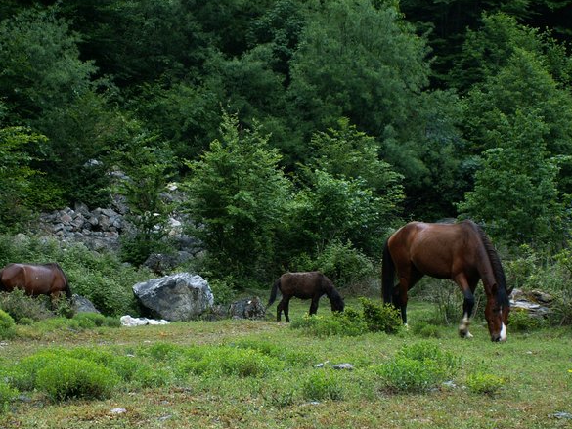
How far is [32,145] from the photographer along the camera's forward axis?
3213cm

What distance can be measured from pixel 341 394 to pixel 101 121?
27586 millimetres

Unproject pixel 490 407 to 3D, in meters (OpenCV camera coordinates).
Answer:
(2.11, 2.00, 7.73)

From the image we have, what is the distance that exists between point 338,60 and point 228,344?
85.6 ft

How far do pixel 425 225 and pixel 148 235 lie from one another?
12614 millimetres

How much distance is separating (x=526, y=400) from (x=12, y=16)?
37.0m

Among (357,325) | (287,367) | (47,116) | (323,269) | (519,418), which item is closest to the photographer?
(519,418)

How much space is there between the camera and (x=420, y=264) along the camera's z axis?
50.3ft

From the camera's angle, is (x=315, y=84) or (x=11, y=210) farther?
(x=315, y=84)

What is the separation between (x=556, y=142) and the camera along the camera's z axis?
34.5 metres

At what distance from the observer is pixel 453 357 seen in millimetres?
10141

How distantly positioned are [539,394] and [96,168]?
88.6ft

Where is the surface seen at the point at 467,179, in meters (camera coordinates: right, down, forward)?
(9.26, -1.79, 38.23)

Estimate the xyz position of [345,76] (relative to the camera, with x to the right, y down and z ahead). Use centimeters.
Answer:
(285, -658, 3585)

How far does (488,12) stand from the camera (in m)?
47.5

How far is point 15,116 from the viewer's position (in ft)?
107

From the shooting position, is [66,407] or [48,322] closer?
[66,407]

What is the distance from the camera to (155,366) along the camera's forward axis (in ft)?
32.5

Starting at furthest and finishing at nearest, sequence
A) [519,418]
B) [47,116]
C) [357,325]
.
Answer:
[47,116] → [357,325] → [519,418]

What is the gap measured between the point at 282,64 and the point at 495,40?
40.4 ft

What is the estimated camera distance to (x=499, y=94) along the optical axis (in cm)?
3788

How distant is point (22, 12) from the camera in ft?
122

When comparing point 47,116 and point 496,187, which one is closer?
point 496,187
